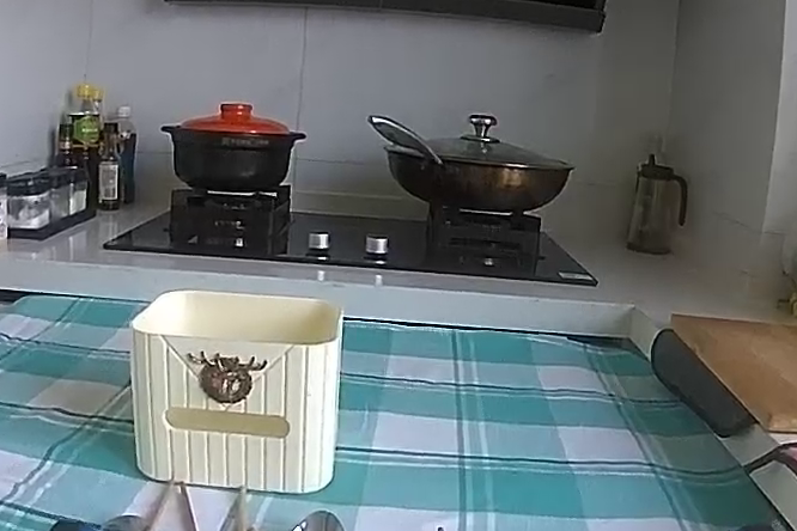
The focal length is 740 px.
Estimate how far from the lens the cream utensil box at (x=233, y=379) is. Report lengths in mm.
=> Around 530 millimetres.
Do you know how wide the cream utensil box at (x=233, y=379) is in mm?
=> Around 159 millimetres.
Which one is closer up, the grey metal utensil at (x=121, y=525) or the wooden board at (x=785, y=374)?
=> The grey metal utensil.
